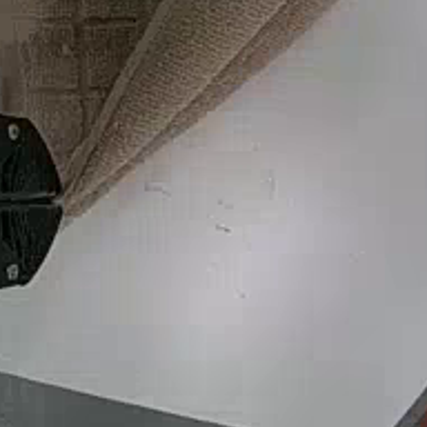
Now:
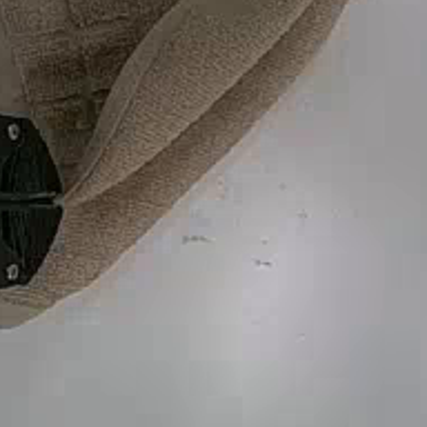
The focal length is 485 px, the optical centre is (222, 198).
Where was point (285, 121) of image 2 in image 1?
[270, 86]
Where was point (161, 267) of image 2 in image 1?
[118, 213]
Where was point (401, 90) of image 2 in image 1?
[395, 76]
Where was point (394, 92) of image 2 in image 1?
[388, 77]
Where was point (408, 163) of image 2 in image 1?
[389, 153]
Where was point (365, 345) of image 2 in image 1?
[316, 329]
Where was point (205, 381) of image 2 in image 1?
[148, 335]
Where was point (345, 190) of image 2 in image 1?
[321, 169]
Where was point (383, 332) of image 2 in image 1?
[336, 319]
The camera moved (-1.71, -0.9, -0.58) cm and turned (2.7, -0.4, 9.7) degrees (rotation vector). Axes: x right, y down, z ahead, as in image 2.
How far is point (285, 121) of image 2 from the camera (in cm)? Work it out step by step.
Same point in image 1: (270, 86)
Lens distortion: small
Corrected for the turn = (270, 86) rotated by (-2.7, 0.4, -9.7) degrees = (255, 103)
Parallax in x = 255 − 285 = -30 px
Pixels from centre = 255 − 222 = 33 px
Depth = (focal length × move right − pixels from centre × move ahead) ÷ parallax = (485 × (-1.71) − 33 × (-0.58)) ÷ (-30) = (-829.35 − (-19.14)) ÷ (-30) = -810.21 ÷ (-30) = 27.0 cm
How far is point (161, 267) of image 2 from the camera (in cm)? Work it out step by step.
Same point in image 1: (118, 213)
Lens distortion: small
Corrected for the turn = (118, 213) rotated by (-2.7, 0.4, -9.7) degrees = (127, 253)
Parallax in x = 127 − 161 = -34 px
Pixels from centre = 127 − 222 = -95 px
Depth = (focal length × move right − pixels from centre × move ahead) ÷ parallax = (485 × (-1.71) − (-95) × (-0.58)) ÷ (-34) = (-829.35 − 55.1) ÷ (-34) = -884.45 ÷ (-34) = 26.0 cm
